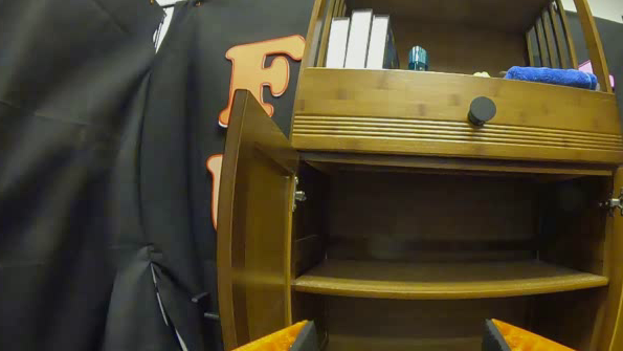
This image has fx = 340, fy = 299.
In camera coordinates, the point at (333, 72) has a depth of 0.532 metres.
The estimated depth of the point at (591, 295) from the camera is 0.423 metres.
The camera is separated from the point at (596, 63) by 0.437 metres.
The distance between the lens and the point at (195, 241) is 1.092 metres.
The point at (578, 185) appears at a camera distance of 0.518 metres.
